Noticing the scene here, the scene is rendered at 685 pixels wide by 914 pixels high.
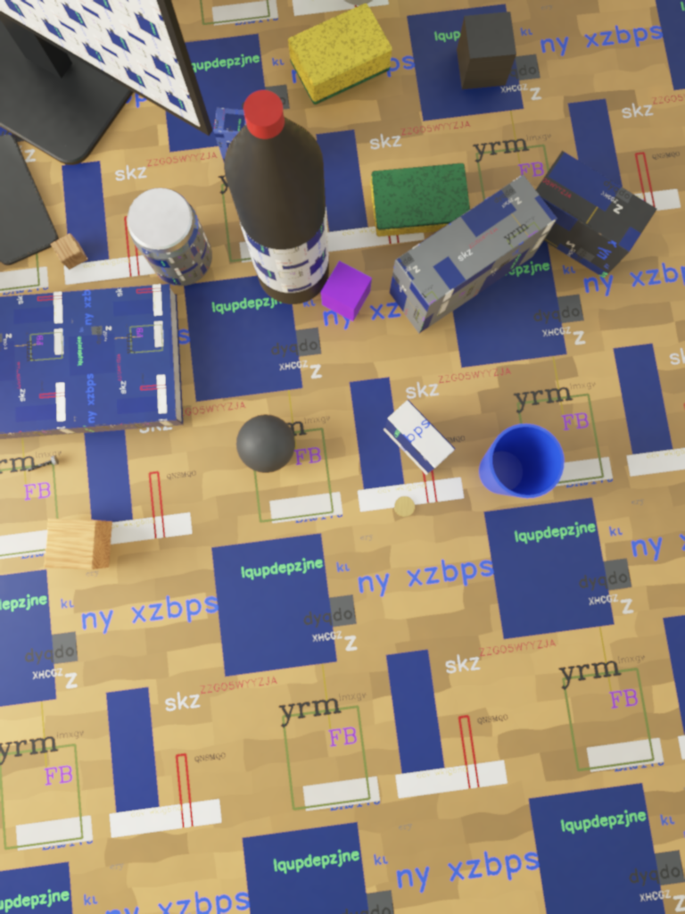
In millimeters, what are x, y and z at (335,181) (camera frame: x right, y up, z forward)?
(-8, 342, 840)

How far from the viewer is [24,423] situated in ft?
2.518

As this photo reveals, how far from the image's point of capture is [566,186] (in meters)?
0.758

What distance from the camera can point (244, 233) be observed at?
2.219 ft

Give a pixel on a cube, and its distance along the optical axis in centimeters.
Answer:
[346,291], 77.7 centimeters

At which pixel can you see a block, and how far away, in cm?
(78, 544), 73.3 cm

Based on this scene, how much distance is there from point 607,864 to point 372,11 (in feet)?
3.475

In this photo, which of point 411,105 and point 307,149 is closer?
point 307,149

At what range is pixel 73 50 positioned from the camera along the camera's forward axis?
72.7cm

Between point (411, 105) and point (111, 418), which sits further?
point (411, 105)

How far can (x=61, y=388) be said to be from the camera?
77.2cm

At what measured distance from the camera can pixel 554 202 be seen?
0.756 metres

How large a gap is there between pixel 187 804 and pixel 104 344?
52.6 centimetres

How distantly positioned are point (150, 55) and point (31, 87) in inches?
11.83

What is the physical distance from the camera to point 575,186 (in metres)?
0.758

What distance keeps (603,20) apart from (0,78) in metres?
0.769

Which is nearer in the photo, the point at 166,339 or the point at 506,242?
the point at 506,242

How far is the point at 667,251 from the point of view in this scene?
2.716 feet

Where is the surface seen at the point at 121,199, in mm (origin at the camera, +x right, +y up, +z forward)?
(-274, 319, 837)
